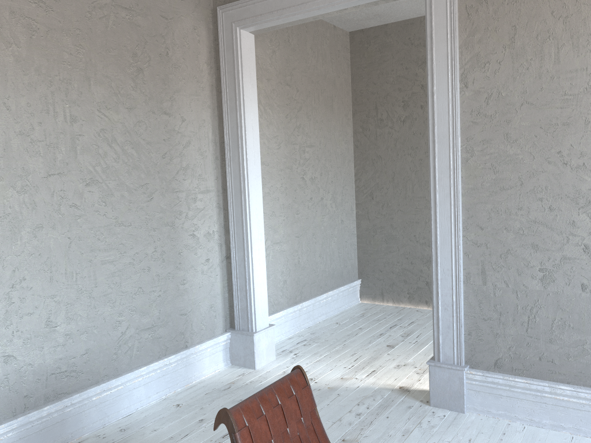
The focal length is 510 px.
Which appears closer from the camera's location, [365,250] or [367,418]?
[367,418]

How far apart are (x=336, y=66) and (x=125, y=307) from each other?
3712 mm

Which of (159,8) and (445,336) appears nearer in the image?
(445,336)

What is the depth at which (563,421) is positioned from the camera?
303 centimetres

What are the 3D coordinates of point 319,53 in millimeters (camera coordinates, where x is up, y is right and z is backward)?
(1832, 20, -5586)

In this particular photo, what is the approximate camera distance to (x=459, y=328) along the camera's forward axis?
3.30m

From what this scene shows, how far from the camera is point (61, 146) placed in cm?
311

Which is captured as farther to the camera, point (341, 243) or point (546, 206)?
point (341, 243)

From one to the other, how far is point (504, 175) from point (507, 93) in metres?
0.49

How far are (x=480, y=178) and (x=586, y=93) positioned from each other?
2.41 ft

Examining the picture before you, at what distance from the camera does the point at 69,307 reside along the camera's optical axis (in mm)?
3164

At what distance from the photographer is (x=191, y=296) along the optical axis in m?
4.03

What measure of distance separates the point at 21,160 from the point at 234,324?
215 cm

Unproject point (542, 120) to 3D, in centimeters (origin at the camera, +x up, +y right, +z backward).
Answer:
(58, 130, -295)

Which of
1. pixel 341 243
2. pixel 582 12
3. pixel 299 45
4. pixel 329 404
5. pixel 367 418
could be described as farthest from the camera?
pixel 341 243

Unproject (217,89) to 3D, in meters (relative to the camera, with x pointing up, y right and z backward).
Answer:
(1.10, -0.83, -4.24)

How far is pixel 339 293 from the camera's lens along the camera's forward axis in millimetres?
5932

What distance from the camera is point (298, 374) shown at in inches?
89.7

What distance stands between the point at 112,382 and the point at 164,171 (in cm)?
150

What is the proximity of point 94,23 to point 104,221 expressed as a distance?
1278 millimetres

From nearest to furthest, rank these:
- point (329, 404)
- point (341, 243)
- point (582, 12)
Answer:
point (582, 12), point (329, 404), point (341, 243)

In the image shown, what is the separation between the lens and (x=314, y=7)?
3.66 meters

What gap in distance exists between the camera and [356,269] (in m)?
6.36
